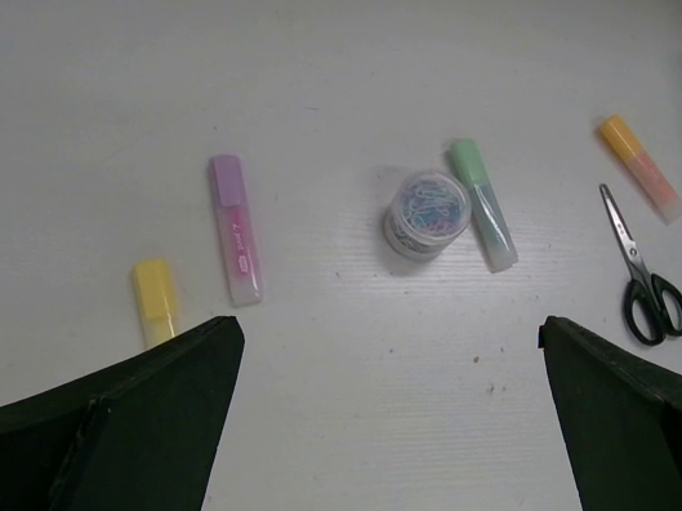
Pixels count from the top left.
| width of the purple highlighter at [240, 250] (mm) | 25 |
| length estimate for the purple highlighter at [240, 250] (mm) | 118 |
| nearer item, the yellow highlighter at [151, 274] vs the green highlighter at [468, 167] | yellow highlighter |
